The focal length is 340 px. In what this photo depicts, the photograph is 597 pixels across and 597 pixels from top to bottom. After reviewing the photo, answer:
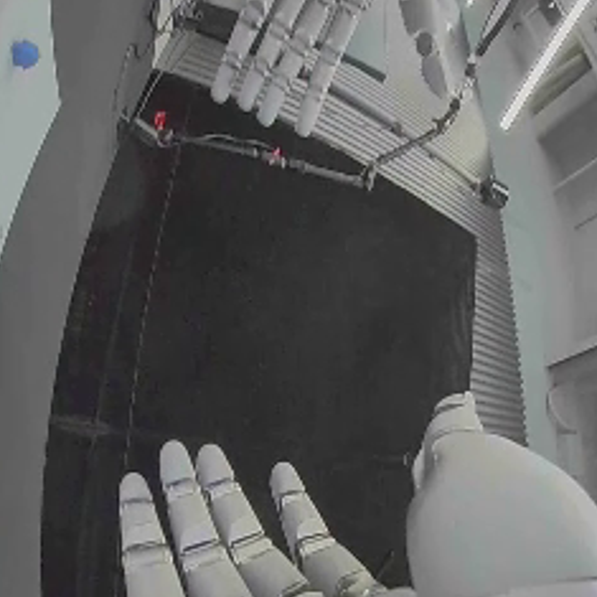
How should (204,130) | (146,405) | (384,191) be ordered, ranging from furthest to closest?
(384,191)
(204,130)
(146,405)

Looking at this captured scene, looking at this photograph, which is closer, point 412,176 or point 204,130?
point 204,130

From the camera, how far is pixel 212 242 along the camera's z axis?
37.89 inches

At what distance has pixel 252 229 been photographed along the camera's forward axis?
1.017 metres

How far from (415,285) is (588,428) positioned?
170.4cm

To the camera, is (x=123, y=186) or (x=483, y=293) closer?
(x=123, y=186)

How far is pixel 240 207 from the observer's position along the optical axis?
101.8cm

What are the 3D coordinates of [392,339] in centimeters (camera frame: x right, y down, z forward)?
(30.9, 10.5, 109.8)

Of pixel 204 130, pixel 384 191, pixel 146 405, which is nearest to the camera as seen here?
pixel 146 405

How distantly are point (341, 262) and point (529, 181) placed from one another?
2.084m

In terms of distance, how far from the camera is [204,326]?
2.952ft

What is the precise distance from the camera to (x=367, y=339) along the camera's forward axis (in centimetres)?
106.1

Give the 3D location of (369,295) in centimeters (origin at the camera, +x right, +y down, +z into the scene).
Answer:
(23.0, -0.9, 110.8)

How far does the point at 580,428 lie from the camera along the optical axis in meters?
1.610

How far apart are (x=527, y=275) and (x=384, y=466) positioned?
1559mm

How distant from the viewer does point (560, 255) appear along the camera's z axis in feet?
6.954

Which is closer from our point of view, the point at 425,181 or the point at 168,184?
the point at 168,184

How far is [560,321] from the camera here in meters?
1.858

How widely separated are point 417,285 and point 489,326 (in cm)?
55.7

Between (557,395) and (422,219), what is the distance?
4.154 feet

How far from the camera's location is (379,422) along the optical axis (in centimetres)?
98.7

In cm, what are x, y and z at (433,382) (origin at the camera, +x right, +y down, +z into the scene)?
(46.9, 23.0, 111.5)

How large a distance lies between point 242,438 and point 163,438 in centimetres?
19.8
